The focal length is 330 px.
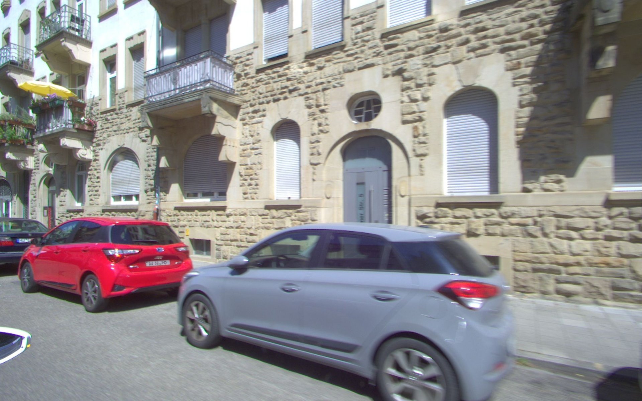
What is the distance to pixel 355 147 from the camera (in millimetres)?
7873

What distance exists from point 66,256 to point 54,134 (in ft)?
34.3

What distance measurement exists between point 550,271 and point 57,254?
8624 mm

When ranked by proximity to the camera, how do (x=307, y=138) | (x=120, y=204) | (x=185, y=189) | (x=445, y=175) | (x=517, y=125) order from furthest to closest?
1. (x=120, y=204)
2. (x=185, y=189)
3. (x=307, y=138)
4. (x=445, y=175)
5. (x=517, y=125)

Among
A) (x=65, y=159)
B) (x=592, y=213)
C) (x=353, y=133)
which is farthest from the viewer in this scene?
(x=65, y=159)

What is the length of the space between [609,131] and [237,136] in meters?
8.16

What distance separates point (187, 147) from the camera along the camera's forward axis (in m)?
10.7

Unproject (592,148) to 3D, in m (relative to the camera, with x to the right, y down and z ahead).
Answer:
(4.44, -0.92, 5.38)

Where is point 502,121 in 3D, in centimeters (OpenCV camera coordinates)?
(333, -152, 605)

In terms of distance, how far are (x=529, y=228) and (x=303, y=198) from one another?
480cm

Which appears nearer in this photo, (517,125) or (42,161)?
(517,125)

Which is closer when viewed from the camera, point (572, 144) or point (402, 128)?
point (572, 144)

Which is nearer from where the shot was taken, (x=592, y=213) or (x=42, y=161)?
(x=592, y=213)

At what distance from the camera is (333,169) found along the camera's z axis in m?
7.87

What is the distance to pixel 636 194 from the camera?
502 centimetres

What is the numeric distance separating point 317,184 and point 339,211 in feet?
2.80

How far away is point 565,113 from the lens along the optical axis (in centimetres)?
557

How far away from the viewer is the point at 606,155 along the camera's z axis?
530cm

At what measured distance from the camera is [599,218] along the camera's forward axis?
5.32m

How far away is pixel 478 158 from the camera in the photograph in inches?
253

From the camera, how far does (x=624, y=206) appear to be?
17.0 feet

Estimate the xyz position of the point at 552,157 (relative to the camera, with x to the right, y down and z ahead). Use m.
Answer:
(3.99, -0.81, 5.65)

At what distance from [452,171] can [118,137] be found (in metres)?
12.1
